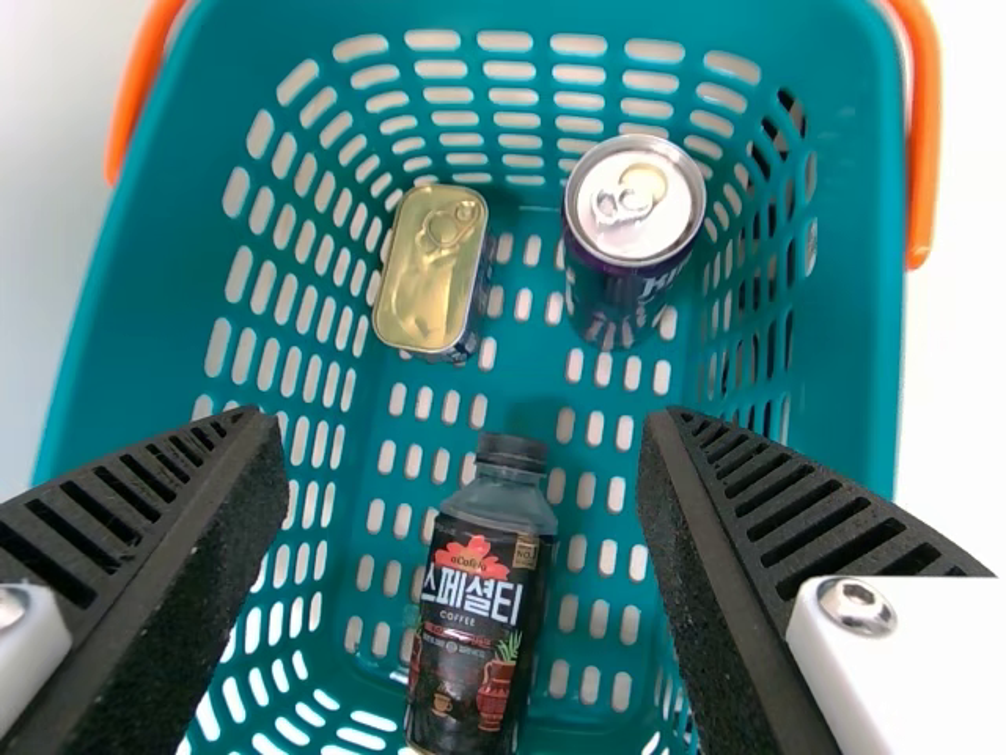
### To be placed on the coffee bottle at pixel (478, 606), does the flat tin at pixel (429, 271) have to go down or up in the frame?
down

### Which way, left or right, should the soda can at pixel (634, 213) be dragged across the image to reach the coffee bottle at pixel (478, 606)?
left

### Left or right: which way does the flat tin at pixel (429, 271) travel to reach the soda can at pixel (634, 213) in this shot?
right

### To land on the soda can at pixel (634, 213), should the coffee bottle at pixel (478, 606) move up or down on screen?
up

### i need to know: does the flat tin at pixel (429, 271) go farther from the camera or closer to the camera when it's moved to the soda can at pixel (634, 213)?
closer

